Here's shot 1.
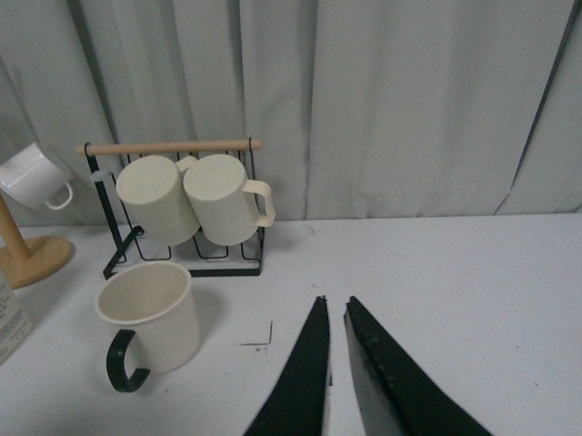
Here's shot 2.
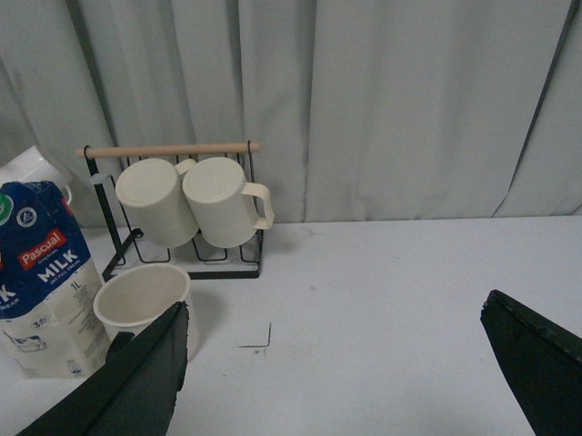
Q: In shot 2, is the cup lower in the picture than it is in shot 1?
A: no
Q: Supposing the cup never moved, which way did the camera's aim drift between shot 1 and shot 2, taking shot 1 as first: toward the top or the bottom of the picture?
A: the bottom
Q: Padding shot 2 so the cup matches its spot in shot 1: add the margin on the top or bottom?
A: top
